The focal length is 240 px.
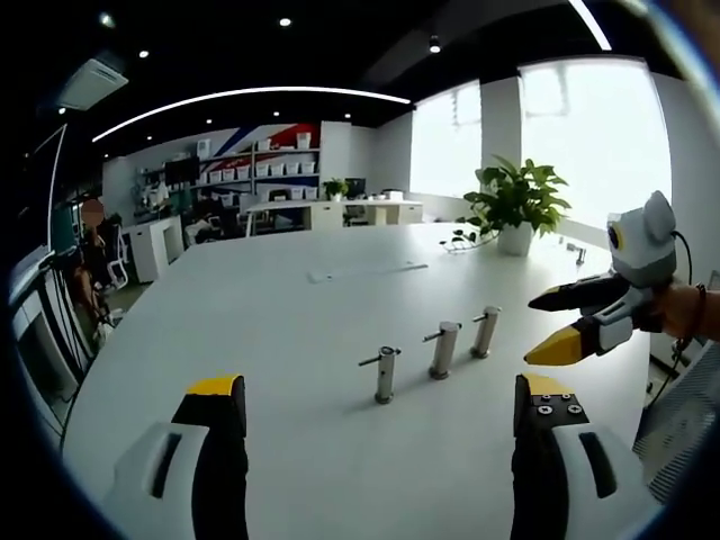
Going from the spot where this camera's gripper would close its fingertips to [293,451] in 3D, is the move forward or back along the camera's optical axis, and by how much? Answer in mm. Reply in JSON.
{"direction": "forward", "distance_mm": 30}

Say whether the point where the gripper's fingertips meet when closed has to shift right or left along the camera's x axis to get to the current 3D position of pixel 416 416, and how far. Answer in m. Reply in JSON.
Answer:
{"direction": "right", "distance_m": 0.035}

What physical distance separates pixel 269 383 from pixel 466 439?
7.98 inches

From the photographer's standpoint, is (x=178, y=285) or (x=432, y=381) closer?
(x=432, y=381)

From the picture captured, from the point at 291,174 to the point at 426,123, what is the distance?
2888 millimetres

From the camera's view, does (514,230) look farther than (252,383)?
Yes

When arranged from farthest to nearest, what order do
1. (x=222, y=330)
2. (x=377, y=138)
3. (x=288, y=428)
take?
1. (x=377, y=138)
2. (x=222, y=330)
3. (x=288, y=428)

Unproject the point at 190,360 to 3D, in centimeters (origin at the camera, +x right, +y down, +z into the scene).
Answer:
(-23.6, 11.1, 22.2)

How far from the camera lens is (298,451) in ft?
0.481

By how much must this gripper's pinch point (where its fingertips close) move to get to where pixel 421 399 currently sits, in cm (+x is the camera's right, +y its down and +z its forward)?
(4.2, 6.6, 9.4)

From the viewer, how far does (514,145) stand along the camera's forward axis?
2.051 meters

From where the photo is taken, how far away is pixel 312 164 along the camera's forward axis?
4630 mm

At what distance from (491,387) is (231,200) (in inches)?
208.21

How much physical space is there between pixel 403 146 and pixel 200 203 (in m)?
4.354

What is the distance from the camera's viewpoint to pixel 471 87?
2.439 m

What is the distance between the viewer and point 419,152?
386.2cm

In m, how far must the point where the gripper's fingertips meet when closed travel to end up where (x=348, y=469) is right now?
0.096

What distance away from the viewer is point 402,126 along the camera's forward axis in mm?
4147

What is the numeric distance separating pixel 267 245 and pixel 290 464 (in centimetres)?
74.2

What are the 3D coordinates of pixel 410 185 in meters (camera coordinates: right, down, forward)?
(0.657, -1.667, 4.234)

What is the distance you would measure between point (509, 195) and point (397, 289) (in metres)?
0.553

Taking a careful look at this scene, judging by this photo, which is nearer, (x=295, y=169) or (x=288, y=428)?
(x=288, y=428)

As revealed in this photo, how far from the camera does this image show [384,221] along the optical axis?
140.75 inches

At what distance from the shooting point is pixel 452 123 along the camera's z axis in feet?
9.820

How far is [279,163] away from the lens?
4.382 metres

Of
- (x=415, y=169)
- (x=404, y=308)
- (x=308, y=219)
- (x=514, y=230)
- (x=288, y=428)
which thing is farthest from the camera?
(x=415, y=169)

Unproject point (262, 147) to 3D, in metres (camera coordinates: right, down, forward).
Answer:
(-2.350, -2.632, 4.082)
